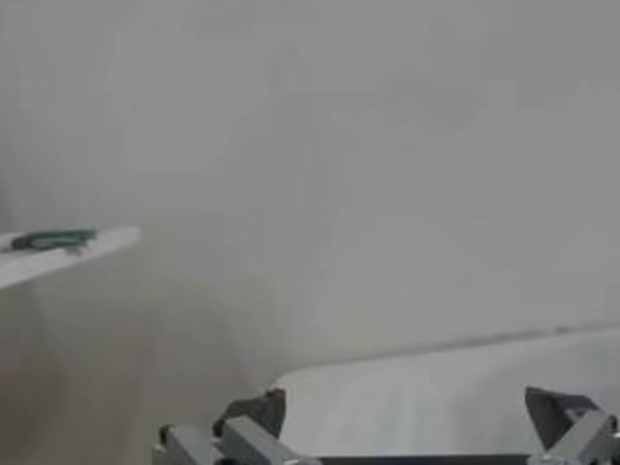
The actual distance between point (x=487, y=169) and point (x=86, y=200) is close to 19.2 inches.
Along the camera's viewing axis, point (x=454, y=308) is 27.4 inches out.
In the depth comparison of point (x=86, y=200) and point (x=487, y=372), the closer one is point (x=487, y=372).
